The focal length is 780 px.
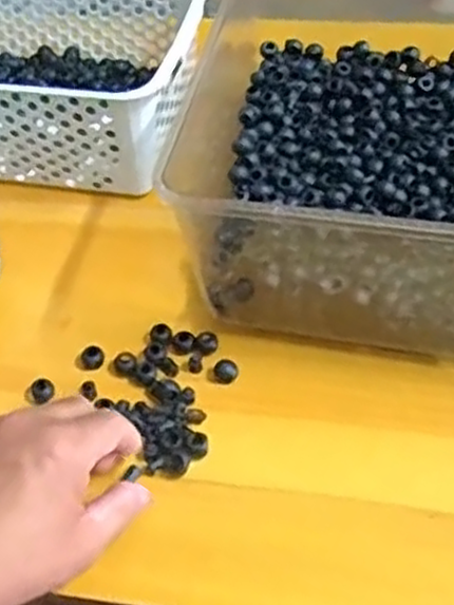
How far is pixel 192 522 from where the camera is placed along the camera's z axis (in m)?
0.47

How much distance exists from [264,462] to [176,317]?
0.405ft

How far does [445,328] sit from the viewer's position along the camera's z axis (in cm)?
50.0

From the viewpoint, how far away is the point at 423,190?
592 mm

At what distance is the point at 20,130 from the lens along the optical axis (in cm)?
58.9

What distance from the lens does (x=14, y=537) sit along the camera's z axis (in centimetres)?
37.2

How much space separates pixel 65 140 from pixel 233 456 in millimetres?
271

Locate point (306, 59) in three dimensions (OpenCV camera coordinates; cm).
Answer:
(6.7, -20.2, 64.1)

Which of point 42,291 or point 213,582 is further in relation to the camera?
point 42,291

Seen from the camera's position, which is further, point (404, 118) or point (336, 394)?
point (404, 118)

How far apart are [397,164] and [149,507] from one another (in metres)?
0.31

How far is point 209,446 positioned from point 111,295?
0.14m

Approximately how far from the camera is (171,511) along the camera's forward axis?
0.47 meters

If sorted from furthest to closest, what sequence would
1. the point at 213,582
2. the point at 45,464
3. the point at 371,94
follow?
the point at 371,94, the point at 213,582, the point at 45,464

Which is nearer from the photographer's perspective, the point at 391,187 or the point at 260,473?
the point at 260,473

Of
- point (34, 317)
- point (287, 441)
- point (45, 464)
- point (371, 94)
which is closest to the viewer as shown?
point (45, 464)

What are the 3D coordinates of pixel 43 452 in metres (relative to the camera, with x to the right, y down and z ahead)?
(-0.089, 0.072, 0.383)

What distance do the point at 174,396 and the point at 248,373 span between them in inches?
2.07

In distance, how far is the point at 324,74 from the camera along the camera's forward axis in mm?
632

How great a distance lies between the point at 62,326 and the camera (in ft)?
1.82

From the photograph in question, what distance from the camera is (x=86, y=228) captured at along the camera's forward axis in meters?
0.61

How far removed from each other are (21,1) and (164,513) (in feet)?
1.65

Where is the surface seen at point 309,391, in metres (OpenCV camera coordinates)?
(0.053, 0.057, 0.520)
